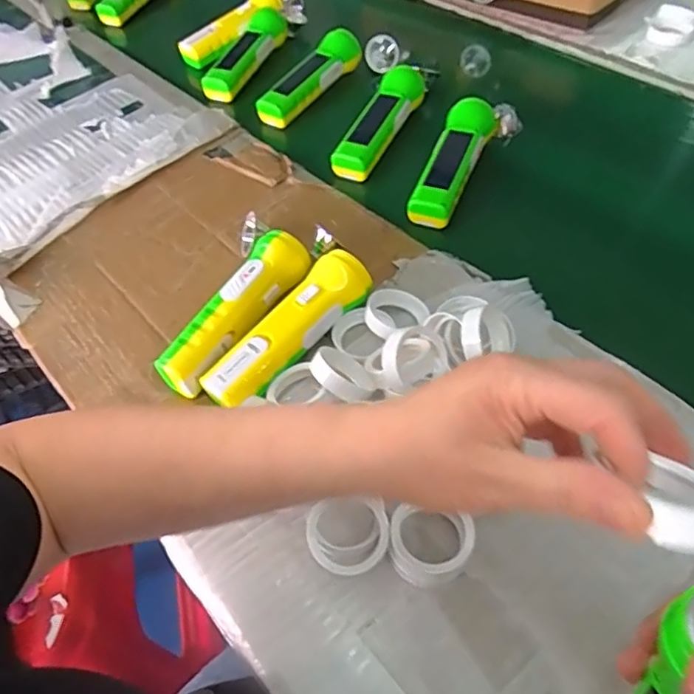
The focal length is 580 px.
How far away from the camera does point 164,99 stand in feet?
2.377

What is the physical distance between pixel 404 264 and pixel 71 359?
30.6 cm

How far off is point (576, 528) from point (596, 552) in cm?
1.8

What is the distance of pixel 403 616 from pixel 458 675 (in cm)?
4.5

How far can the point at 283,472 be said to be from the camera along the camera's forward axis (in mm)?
271

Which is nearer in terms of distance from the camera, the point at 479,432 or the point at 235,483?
the point at 479,432

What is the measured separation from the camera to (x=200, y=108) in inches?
27.69

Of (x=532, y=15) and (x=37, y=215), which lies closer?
(x=37, y=215)

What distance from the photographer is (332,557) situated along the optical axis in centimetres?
38.1

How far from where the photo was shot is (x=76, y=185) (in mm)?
631

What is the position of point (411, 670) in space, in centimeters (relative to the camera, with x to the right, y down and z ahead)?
(3.8, 19.3, 34.7)

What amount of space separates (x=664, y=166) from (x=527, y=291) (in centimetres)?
25.4

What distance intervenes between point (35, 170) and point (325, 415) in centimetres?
55.7

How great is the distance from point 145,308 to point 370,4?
63.0 cm

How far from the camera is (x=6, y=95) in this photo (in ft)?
2.456

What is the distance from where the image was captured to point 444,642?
35.6 cm

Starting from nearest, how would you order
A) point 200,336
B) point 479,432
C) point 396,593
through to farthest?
point 479,432 < point 396,593 < point 200,336

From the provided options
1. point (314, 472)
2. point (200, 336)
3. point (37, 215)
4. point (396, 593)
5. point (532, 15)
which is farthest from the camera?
point (532, 15)

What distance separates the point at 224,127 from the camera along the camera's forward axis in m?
0.678

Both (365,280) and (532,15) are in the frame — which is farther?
(532,15)

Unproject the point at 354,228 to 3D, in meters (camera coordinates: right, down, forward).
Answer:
(0.007, -0.115, 0.568)

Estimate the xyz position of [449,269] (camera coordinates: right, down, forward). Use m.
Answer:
(0.093, -0.070, 0.528)

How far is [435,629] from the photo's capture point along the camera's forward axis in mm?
361
